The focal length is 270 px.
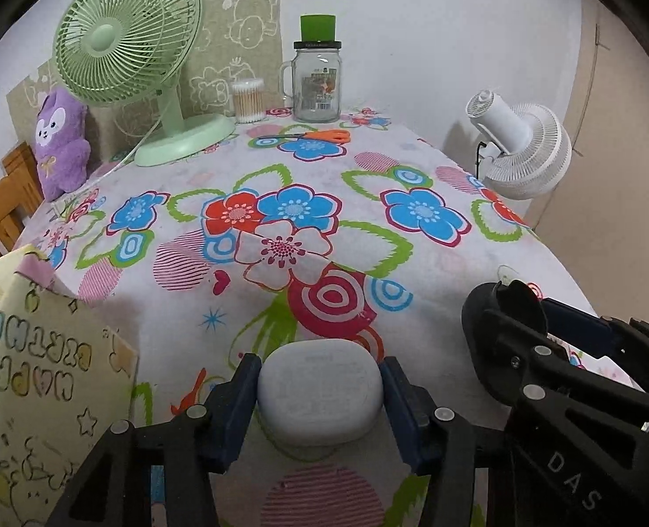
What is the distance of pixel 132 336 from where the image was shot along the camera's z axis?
0.138 m

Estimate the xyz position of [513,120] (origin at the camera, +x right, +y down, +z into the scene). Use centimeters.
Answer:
(42.7, -33.8, 44.1)

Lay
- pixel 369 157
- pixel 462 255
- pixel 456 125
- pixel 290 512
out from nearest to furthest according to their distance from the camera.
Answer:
pixel 290 512
pixel 462 255
pixel 369 157
pixel 456 125

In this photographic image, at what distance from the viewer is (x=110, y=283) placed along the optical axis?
6.59 inches

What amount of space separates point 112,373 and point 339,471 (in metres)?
0.122

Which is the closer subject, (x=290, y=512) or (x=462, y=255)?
(x=290, y=512)

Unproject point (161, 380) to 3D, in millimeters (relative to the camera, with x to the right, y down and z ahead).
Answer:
(-91, 63, 121)

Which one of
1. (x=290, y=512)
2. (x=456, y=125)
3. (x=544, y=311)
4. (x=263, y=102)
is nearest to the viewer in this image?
(x=290, y=512)

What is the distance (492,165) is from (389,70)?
0.336m

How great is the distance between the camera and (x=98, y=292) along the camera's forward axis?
0.528 ft

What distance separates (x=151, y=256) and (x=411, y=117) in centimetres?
63.8

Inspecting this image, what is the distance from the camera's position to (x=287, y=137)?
34.7 centimetres

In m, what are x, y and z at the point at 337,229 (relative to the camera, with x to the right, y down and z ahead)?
(0.010, -0.026, 0.206)

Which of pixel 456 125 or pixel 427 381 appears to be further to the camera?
pixel 456 125

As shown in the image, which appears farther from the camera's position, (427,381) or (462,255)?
(462,255)

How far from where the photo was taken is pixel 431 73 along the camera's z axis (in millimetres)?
498

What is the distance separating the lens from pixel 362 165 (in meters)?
0.285

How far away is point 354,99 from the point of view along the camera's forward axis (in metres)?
0.513

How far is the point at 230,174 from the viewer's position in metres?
0.272

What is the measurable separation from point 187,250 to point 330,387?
0.155 m

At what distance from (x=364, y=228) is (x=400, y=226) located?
1.21 inches

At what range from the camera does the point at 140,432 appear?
0.058m

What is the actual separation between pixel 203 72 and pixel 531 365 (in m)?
0.577
